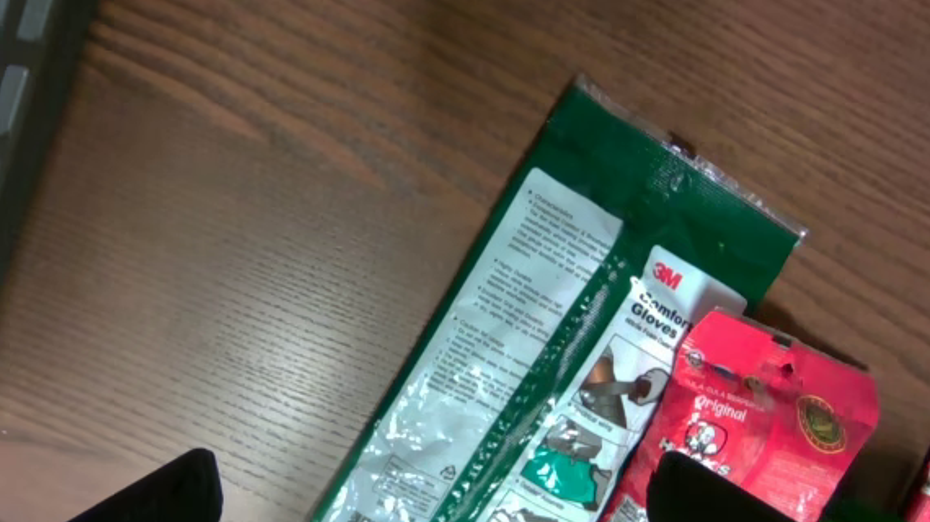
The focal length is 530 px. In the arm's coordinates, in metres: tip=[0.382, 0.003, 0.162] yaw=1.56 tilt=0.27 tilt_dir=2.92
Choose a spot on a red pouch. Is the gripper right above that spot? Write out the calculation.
Red pouch: pixel (766, 411)
Where the gripper would land: (404, 294)
Gap right in the image ≈ 0.172 m
Gap up in the image ≈ -0.050 m
Image right, in the arm's axes = (cos(yaw), sin(yaw)) = (cos(1.56), sin(1.56)) = (0.011, 1.000)
Image up, in the arm's axes = (-sin(yaw), cos(yaw)) = (-1.000, 0.011)
Move = gap right * image right + gap up * image up = 0.172 * (0.011, 1.000) + (-0.050) * (-1.000, 0.011) = (0.052, 0.171) m
Goal = tip + move = (0.382, 0.003) + (0.052, 0.171) = (0.434, 0.174) m
Distance to move = sqrt(0.052^2 + 0.171^2) = 0.179 m
Lined up (within 0.02 m)? 0.179 >= 0.02, so no
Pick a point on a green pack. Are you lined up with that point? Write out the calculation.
Green pack: pixel (625, 243)
Where the gripper would land: (404, 294)
Gap right in the image ≈ 0.106 m
Gap up in the image ≈ 0.027 m
Image right, in the arm's axes = (cos(yaw), sin(yaw)) = (cos(1.56), sin(1.56)) = (0.011, 1.000)
Image up, in the arm's axes = (-sin(yaw), cos(yaw)) = (-1.000, 0.011)
Move = gap right * image right + gap up * image up = 0.106 * (0.011, 1.000) + 0.027 * (-1.000, 0.011) = (-0.026, 0.106) m
Goal = tip + move = (0.382, 0.003) + (-0.026, 0.106) = (0.356, 0.109) m
Distance to move = sqrt((-0.026)^2 + 0.106^2) = 0.109 m
Lined up (within 0.02 m)? 0.109 >= 0.02, so no
